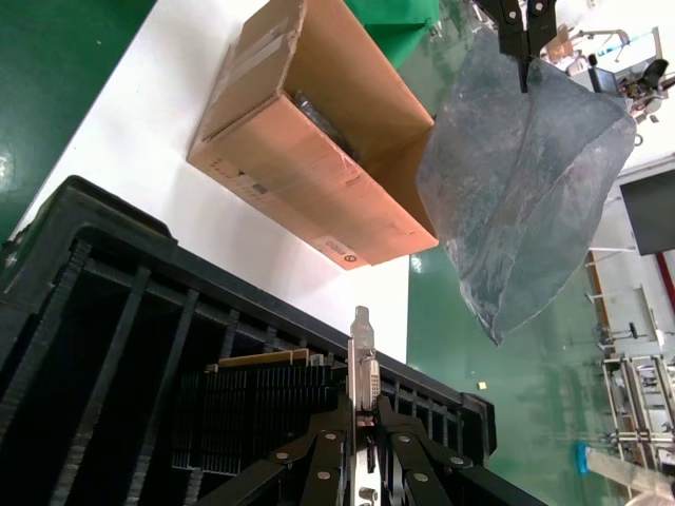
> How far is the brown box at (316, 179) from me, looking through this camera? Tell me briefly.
It's roughly 49.2 centimeters from the lens.
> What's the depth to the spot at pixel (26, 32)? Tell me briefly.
Around 106.5 centimeters.
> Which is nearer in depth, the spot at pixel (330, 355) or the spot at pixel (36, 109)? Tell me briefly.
The spot at pixel (330, 355), I think.
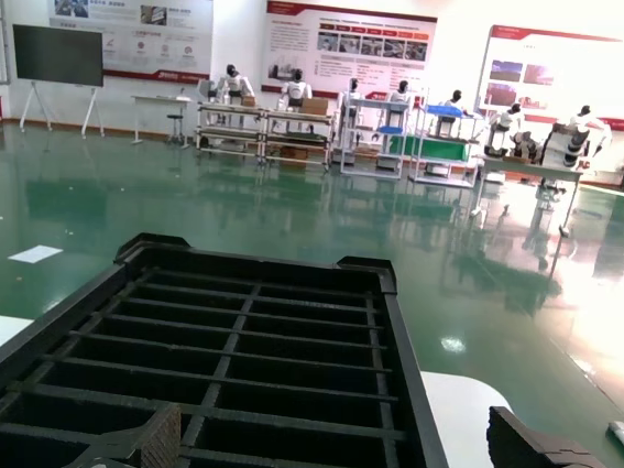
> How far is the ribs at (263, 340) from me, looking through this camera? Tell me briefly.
It's roughly 42.0 centimeters from the lens.
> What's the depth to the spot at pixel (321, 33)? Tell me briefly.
Around 596.8 centimeters.
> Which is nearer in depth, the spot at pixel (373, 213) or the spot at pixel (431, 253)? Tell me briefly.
The spot at pixel (431, 253), I think.
